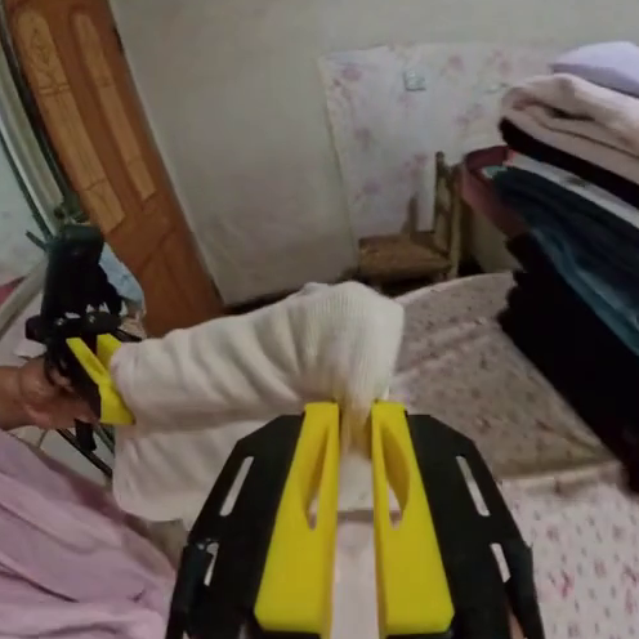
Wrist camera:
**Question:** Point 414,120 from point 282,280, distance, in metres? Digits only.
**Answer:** 1.21

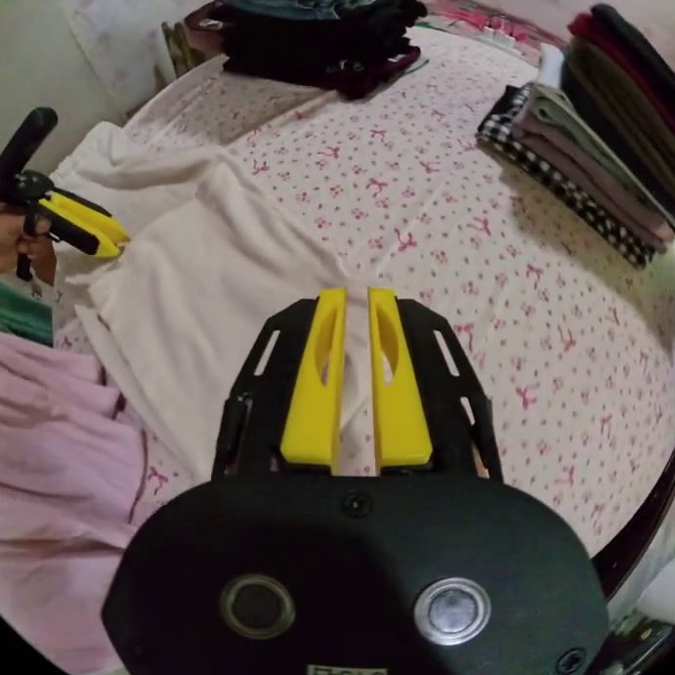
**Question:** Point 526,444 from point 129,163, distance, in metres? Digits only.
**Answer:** 0.69

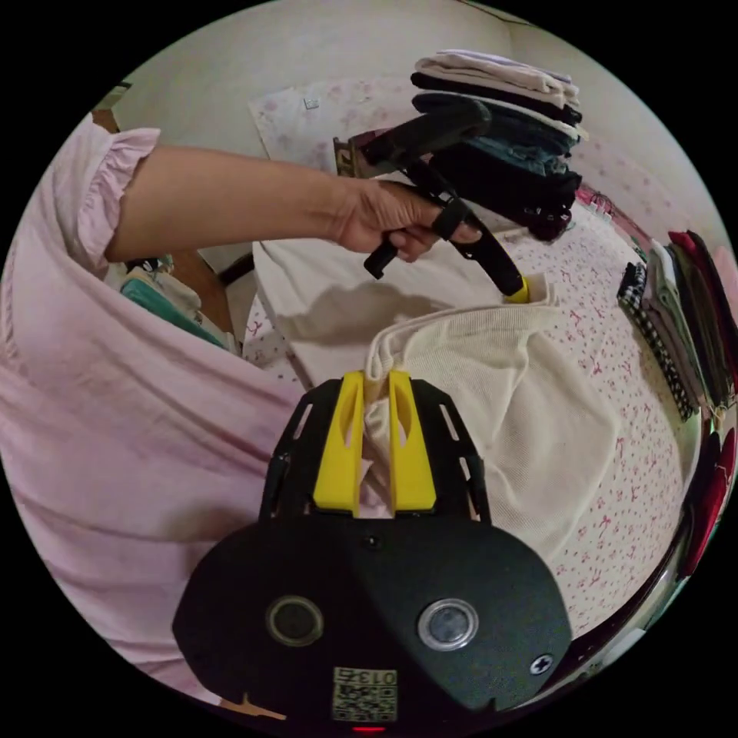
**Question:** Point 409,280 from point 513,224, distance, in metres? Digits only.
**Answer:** 0.36

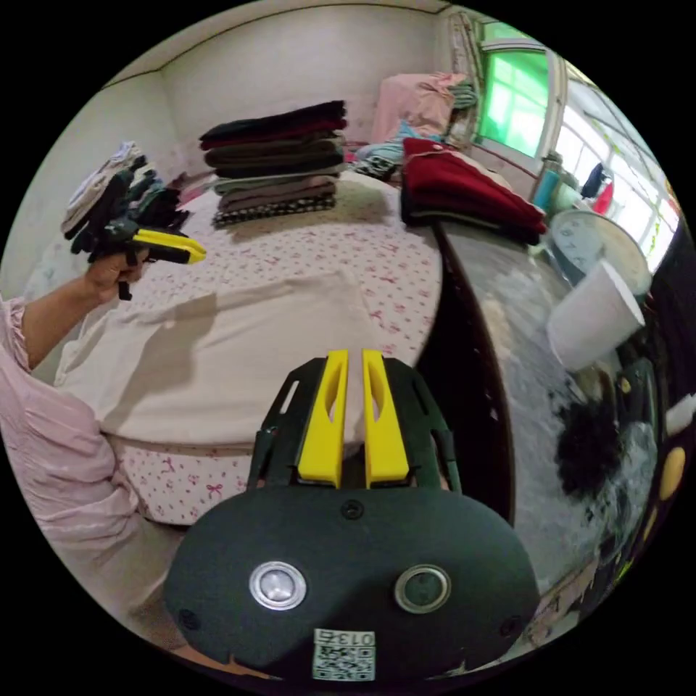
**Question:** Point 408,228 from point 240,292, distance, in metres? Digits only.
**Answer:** 0.40

